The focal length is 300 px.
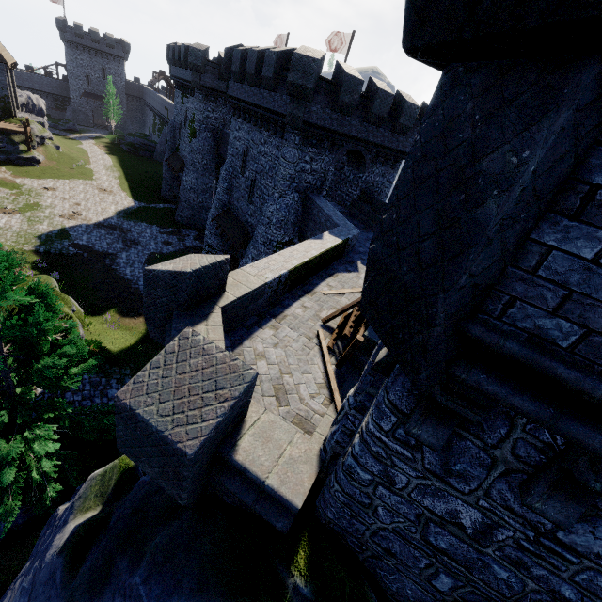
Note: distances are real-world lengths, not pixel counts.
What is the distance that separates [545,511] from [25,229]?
3484 centimetres

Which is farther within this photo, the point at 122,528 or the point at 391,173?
the point at 391,173

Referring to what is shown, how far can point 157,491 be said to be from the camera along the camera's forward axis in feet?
17.9

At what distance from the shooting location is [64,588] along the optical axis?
5230 mm

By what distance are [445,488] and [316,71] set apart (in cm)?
1789

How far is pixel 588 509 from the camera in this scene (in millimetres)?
2344

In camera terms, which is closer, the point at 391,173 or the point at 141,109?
the point at 391,173

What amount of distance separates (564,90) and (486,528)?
3485 mm

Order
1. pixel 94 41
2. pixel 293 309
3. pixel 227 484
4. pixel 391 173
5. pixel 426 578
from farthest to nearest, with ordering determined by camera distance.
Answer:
pixel 94 41, pixel 391 173, pixel 293 309, pixel 227 484, pixel 426 578

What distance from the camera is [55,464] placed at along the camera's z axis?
406 inches

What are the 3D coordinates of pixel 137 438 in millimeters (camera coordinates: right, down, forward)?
(-2159, 1823, 3982)

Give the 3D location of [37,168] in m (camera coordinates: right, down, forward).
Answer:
(-31.75, -15.90, 36.22)

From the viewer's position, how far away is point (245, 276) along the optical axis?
8.35 meters

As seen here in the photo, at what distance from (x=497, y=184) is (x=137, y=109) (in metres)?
91.0

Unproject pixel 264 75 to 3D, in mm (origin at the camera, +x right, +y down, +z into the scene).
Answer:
(-2075, -12911, 17250)

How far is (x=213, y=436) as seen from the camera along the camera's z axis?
383cm

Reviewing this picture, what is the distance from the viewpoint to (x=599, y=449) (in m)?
1.77

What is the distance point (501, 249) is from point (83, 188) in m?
45.5

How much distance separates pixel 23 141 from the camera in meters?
37.1

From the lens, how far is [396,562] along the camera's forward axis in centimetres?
363

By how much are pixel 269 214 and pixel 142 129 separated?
7408 cm

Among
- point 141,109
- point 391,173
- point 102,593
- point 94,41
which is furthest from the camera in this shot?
point 141,109

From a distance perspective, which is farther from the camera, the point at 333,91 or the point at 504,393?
the point at 333,91
